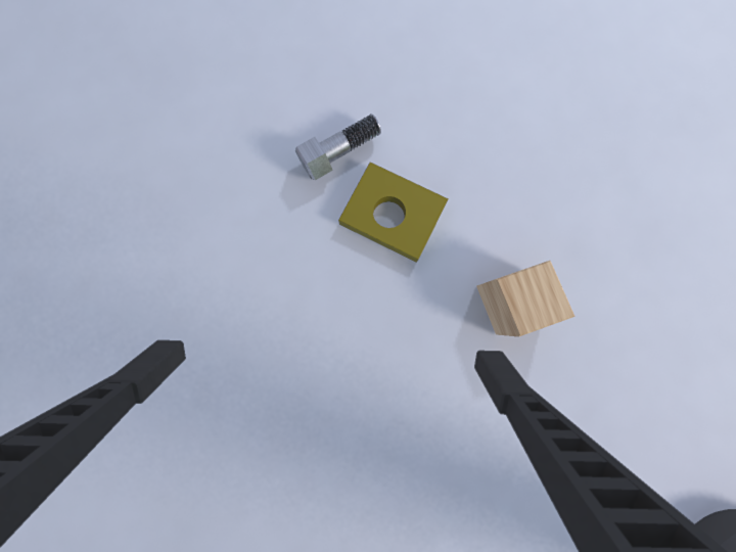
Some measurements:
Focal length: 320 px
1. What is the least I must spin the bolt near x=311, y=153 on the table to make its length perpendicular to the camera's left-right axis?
61 deg
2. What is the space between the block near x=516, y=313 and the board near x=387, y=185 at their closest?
4.5 cm
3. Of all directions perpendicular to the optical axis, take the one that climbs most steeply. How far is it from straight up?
82 deg
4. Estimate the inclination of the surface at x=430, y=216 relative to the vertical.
90 deg
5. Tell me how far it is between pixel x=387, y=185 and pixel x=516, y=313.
12.0 cm
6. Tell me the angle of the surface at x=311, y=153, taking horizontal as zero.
1 deg
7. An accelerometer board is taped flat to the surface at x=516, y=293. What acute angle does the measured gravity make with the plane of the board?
90 deg
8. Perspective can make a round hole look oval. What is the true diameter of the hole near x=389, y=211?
2.3 cm
